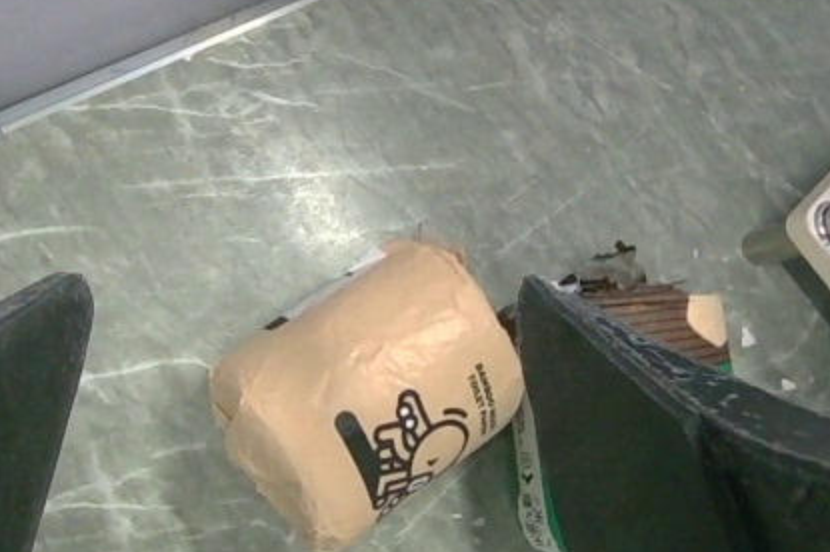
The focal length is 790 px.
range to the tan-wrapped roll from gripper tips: 18.5 centimetres.
